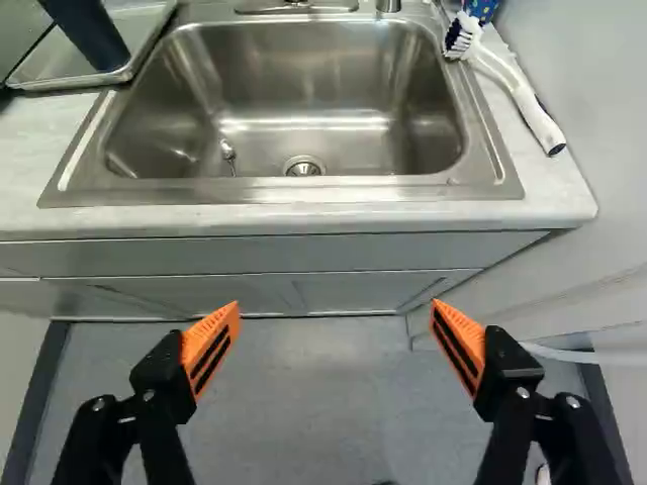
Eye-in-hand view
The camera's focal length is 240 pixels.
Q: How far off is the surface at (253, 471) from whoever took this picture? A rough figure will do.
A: 35 inches from the camera.
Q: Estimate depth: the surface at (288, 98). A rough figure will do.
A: It's roughly 24 inches from the lens.
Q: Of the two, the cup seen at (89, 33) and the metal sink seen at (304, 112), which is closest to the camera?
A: The cup is the nearer one.
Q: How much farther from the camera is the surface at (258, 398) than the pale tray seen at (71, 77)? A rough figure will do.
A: Just about 23 inches.
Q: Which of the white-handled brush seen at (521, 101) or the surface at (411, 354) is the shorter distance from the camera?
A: The white-handled brush seen at (521, 101) is closer.
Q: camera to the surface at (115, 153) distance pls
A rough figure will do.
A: It's 14 inches away.
